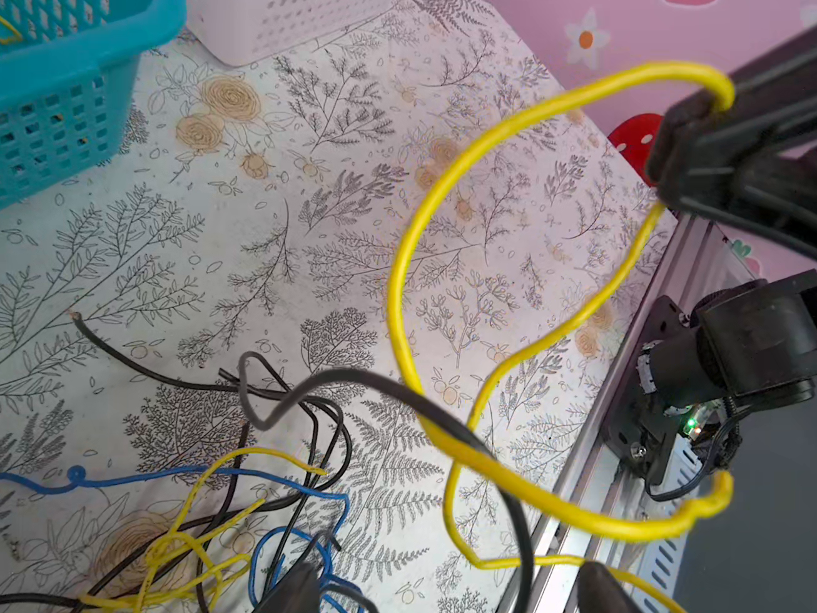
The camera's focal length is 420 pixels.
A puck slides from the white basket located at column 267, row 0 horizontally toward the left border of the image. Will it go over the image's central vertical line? no
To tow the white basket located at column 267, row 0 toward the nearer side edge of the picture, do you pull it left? yes
